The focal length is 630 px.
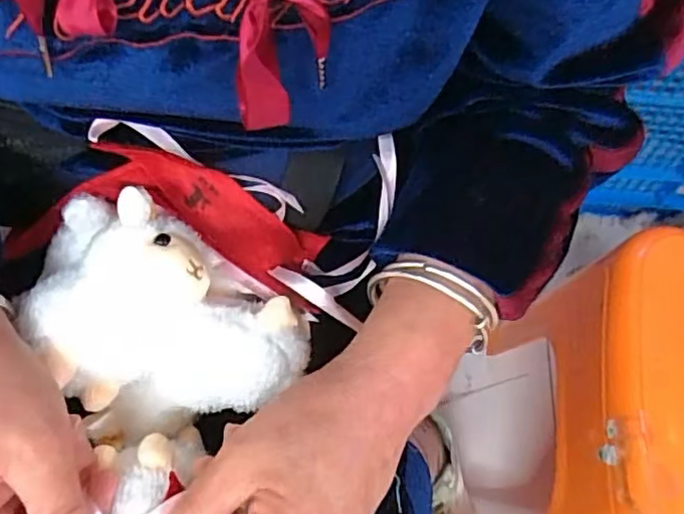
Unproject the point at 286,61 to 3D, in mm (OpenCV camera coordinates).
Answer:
(-24, -84, 270)

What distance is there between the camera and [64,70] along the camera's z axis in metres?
0.272

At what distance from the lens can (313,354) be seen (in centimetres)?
35.1

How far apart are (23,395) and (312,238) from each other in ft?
0.627

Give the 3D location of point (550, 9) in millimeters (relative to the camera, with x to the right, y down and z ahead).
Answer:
(91, -108, 274)

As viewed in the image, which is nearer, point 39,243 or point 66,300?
point 66,300

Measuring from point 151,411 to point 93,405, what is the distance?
0.035 meters

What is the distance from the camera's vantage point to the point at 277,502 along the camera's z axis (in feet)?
0.820

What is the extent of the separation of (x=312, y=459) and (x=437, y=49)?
0.618ft

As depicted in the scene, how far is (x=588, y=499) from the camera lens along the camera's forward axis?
0.499 meters

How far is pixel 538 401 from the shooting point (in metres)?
0.817

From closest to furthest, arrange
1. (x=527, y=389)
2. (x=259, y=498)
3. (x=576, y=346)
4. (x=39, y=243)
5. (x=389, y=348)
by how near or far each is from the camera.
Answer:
(x=259, y=498)
(x=389, y=348)
(x=39, y=243)
(x=576, y=346)
(x=527, y=389)

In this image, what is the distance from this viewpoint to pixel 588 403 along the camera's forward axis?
1.702 ft

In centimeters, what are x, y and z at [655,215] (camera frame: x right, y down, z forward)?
(45.7, -6.0, 91.7)

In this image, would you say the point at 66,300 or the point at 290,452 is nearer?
the point at 290,452

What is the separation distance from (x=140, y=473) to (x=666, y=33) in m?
0.332

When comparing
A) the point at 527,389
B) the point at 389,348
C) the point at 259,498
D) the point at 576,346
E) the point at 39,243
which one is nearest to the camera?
the point at 259,498

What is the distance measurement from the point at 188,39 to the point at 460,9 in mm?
115

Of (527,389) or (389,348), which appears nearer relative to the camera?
(389,348)

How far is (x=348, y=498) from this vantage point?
0.256 meters

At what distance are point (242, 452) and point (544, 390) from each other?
0.636 m

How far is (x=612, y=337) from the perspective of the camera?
0.518m

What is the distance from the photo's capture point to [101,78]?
0.910 ft
